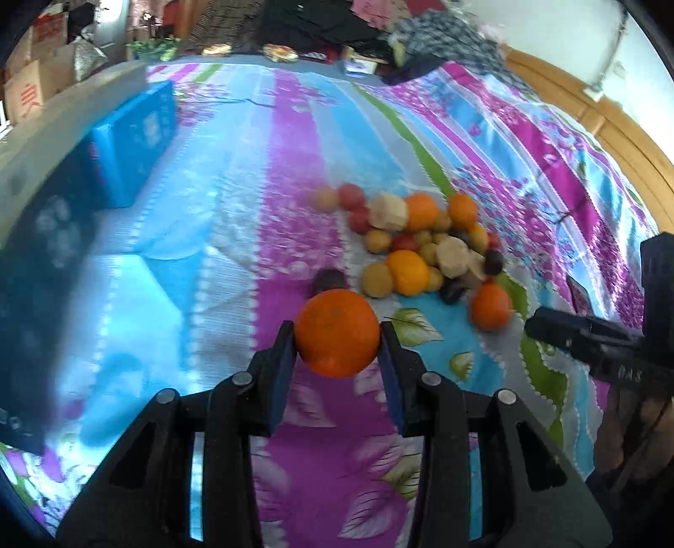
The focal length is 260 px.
Query: Find which of the bed @ (236,236) and the orange @ (337,332) lies farther from the camera.
Result: bed
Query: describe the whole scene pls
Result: A black two-fingered gripper is holding a round orange fruit over a bed covered in a blue, purple, white and green patterned sheet. A pile of mixed round items, some orange and others brown, red or dark, lies on the sheet, and another black gripper-like device is at the right. A bright blue box is on the left, with clothes and other clutter at the far end and a wooden headboard along the right.
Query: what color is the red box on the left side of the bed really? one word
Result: Blue
Query: Give me the range from the camera to the surface at (367,247). Measure in millimeters. Just the number.
Result: 209
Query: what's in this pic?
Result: A gripper holds an orange ball-like fruit above a bed with a colorful striped cover, with a pile of fruit and other round items behind it.
Query: Where along the depth axis is the surface at (373,223), counting from the camera in millimeters? Just the number.
Result: 206
